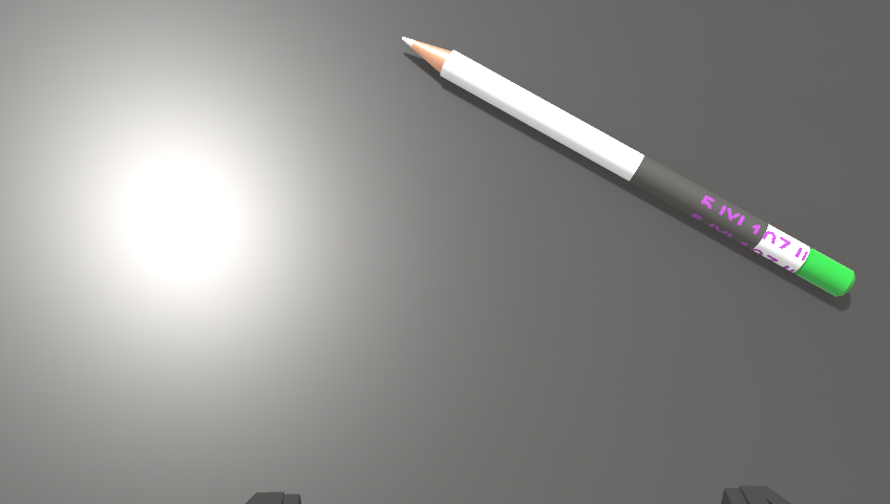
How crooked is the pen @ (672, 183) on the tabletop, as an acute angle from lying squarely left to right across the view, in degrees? 29
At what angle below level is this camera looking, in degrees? 62
